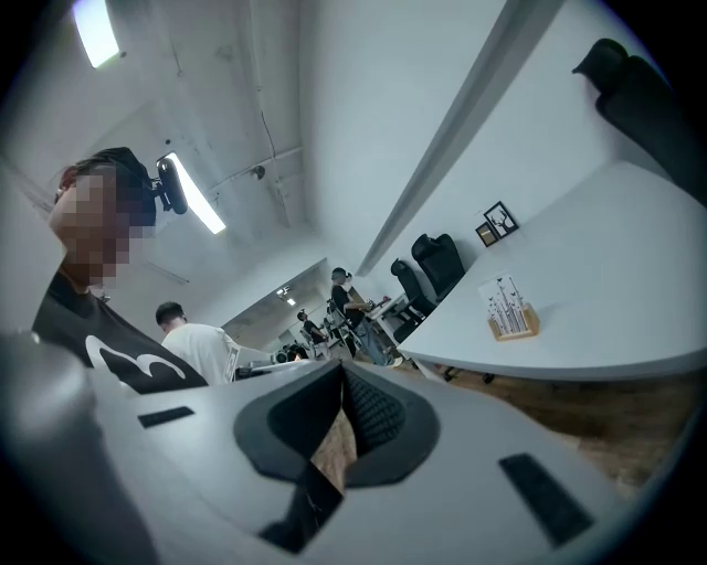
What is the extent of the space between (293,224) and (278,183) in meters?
1.117

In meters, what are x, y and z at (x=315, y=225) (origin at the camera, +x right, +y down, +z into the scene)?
(-0.637, -1.043, 2.993)

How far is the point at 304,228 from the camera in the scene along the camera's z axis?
3060 millimetres

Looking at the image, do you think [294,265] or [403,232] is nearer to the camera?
[403,232]

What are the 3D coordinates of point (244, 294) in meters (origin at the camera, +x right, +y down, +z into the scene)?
(-1.811, 0.218, 2.610)

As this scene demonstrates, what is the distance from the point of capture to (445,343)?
47.1 centimetres

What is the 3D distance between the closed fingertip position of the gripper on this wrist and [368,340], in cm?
211.7

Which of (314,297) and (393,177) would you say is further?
(314,297)

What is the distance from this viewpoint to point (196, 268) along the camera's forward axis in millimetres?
2434

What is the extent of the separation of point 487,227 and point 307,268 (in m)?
2.626

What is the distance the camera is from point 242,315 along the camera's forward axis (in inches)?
104.29

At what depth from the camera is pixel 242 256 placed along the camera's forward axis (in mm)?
2710

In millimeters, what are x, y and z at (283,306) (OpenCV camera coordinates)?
(-1712, 641, 4131)

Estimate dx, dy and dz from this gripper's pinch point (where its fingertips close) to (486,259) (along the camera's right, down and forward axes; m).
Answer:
(0.783, -0.176, 0.681)

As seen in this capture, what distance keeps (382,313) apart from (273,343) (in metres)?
3.180

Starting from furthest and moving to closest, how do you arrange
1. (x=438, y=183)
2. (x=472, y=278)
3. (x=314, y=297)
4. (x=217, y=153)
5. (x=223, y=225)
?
(x=314, y=297)
(x=223, y=225)
(x=217, y=153)
(x=438, y=183)
(x=472, y=278)

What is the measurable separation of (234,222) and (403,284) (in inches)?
99.36

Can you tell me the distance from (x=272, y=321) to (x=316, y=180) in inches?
136.18

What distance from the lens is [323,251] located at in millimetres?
3046

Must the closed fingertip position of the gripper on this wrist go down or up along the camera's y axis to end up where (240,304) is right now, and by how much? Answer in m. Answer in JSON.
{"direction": "down", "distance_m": 0.334}

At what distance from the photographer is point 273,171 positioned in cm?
168.2

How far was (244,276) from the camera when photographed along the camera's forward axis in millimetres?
2660

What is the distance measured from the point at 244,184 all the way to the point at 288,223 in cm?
116.0

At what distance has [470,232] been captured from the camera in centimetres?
101.4

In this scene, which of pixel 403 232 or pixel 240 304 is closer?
pixel 403 232

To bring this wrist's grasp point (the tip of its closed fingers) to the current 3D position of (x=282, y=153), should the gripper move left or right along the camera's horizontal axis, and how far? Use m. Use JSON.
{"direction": "left", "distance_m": 0.783}

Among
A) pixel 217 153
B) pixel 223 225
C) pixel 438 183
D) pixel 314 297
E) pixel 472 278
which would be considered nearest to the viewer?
pixel 472 278
